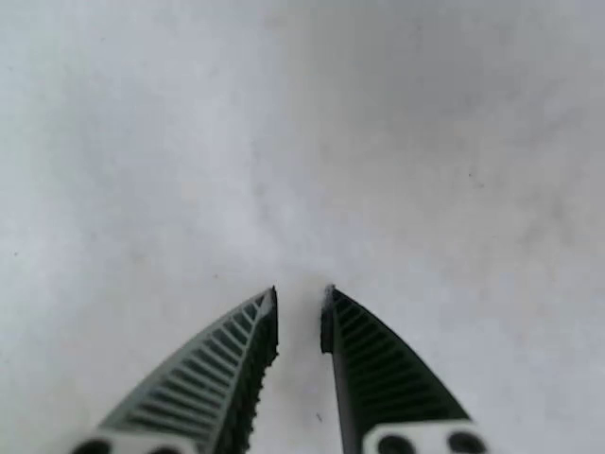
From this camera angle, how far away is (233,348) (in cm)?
10.6

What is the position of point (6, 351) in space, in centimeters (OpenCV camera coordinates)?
(-13.1, 5.5, 18.9)

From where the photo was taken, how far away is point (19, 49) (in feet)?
0.591

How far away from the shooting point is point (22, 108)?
0.180 meters

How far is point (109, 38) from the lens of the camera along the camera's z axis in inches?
6.69

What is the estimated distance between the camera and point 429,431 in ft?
0.232

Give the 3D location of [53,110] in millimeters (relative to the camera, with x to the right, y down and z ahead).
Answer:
(-103, -48, 178)

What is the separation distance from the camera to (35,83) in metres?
0.179

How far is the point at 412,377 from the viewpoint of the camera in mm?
84

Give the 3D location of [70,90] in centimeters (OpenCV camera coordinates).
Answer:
(-9.5, -5.6, 17.6)

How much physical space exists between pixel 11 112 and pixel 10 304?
0.083 meters

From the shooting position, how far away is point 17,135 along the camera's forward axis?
18.1 centimetres

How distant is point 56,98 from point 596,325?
21.4 cm

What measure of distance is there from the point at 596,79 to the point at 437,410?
0.114 metres

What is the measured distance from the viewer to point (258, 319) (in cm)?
11.8

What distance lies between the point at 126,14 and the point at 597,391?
0.211 m
